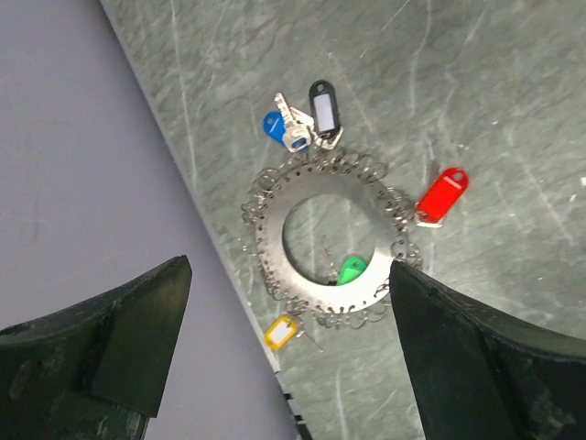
Width of the yellow tag at (x=281, y=330) please. I need it in centimetres. No need to be exact. Answer in JSON.
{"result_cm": 2}
Is the red tag at (x=450, y=185) more than 5 cm in width? Answer in JSON.
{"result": false}
How long is the red tag at (x=450, y=185) please? I need it in centimetres. No need to be exact. Answer in JSON.
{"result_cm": 5}
Please identify which of the red tag at (x=450, y=185) and the yellow tag at (x=281, y=330) is nearest the camera. Answer in JSON.
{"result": "red tag"}
